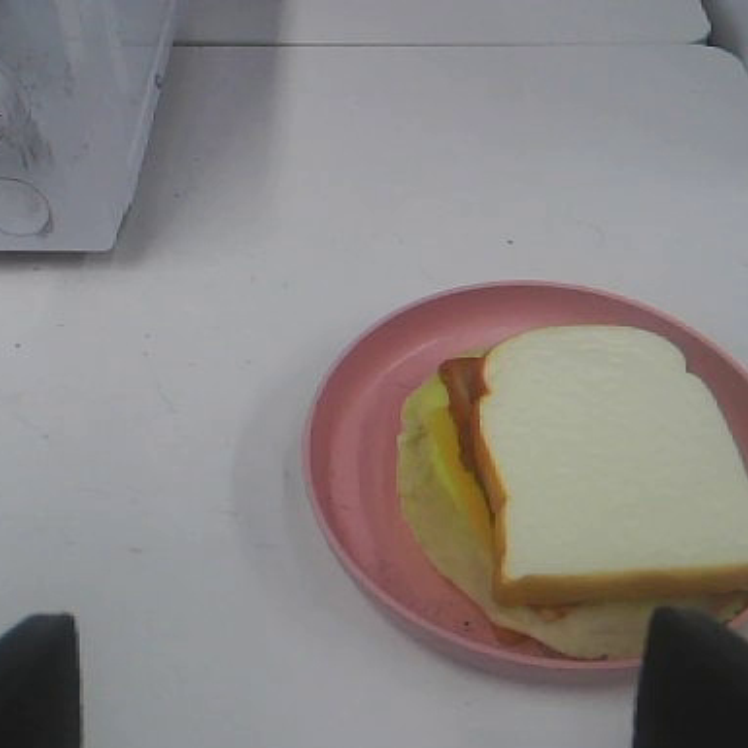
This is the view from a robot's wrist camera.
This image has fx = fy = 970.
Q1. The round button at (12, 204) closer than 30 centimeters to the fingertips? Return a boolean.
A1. false

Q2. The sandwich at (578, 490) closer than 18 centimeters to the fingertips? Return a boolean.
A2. false

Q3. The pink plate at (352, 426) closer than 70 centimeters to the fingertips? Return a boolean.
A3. true

